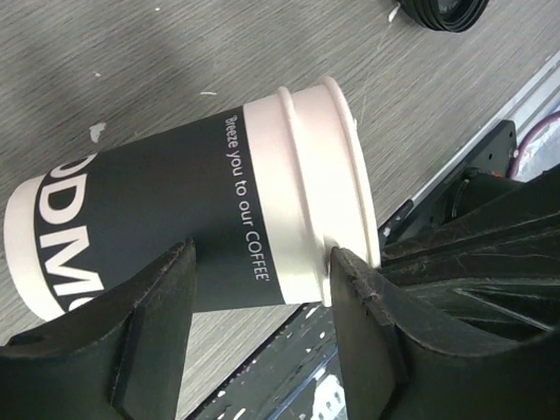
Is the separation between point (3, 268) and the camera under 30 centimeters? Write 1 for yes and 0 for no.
1
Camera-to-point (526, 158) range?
51 centimeters
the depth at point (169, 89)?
24 centimeters
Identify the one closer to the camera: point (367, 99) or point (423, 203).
point (367, 99)
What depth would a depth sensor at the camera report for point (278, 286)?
15 centimeters
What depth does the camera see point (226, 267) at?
15 centimeters
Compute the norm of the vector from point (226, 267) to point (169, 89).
13 centimeters
